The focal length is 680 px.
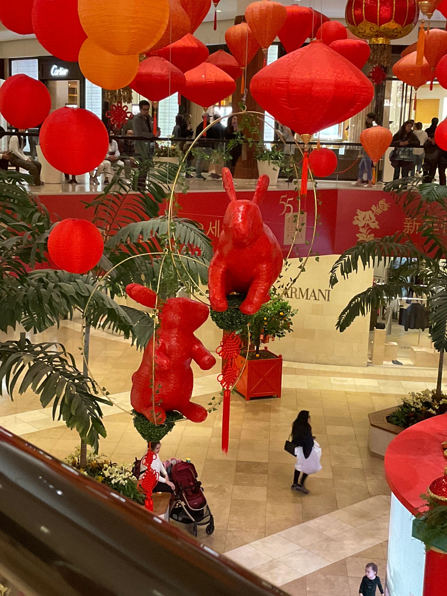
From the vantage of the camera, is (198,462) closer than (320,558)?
No

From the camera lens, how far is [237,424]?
10438 mm

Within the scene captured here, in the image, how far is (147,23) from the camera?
2.08 metres

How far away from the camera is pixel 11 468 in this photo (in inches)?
9.3

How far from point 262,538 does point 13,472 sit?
24.3 feet

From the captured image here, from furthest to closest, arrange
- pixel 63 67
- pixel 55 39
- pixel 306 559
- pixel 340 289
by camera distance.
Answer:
pixel 63 67 → pixel 340 289 → pixel 306 559 → pixel 55 39

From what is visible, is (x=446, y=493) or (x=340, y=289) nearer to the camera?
(x=446, y=493)

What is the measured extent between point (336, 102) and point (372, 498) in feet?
20.7

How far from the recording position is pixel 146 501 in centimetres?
365

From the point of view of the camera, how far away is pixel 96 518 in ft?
0.70

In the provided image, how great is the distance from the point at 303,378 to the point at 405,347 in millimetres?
2314

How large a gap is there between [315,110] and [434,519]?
2508 millimetres

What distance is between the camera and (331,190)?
10750 mm

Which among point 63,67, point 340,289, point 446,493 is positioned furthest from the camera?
point 63,67

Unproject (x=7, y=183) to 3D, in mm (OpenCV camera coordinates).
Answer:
(-1502, -797, 4770)

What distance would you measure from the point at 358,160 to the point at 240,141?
8.09 metres

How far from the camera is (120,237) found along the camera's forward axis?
5375mm

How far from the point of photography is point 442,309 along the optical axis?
7754 mm

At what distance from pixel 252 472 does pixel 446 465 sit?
4040mm

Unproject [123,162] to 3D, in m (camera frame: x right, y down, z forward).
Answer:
(-1.00, -1.35, 6.84)

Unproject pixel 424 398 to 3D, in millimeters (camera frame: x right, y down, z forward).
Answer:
(2782, 1393, 9477)

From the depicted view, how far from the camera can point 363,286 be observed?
13.2 m

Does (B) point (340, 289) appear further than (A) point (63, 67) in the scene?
No
